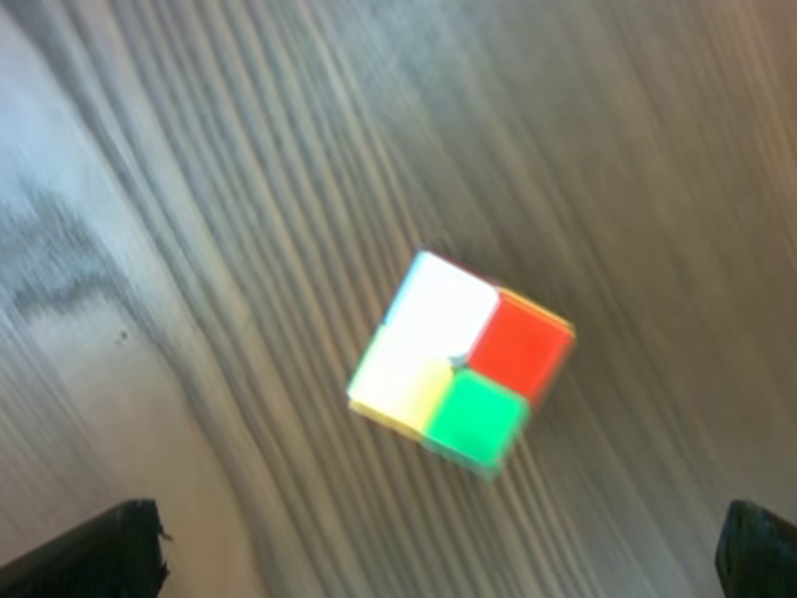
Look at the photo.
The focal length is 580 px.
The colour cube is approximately 51 millimeters in width.
